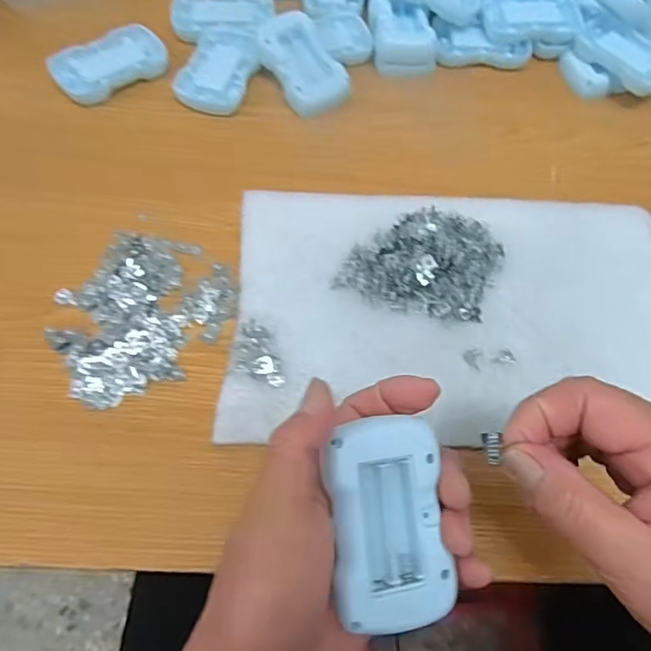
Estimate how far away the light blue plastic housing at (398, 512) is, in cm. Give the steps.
Edge pixels: (378, 416), (400, 634)
Real span ≈ 9.5 cm
Span in pixels = √((400 − 378)² + (634 − 416)²) = 219 px
Focal length ≈ 540 px
Distance = focal length × real span ÷ span in pixels = 540 × 9.5 ÷ 219 = 23.4 cm
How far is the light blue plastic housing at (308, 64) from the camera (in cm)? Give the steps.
Edge pixels: (272, 17), (332, 108)
Real span ≈ 8.9 cm
Span in pixels = √((332 − 272)² + (108 − 17)²) = 109 px
Distance = focal length × real span ÷ span in pixels = 540 × 8.9 ÷ 109 = 44.1 cm
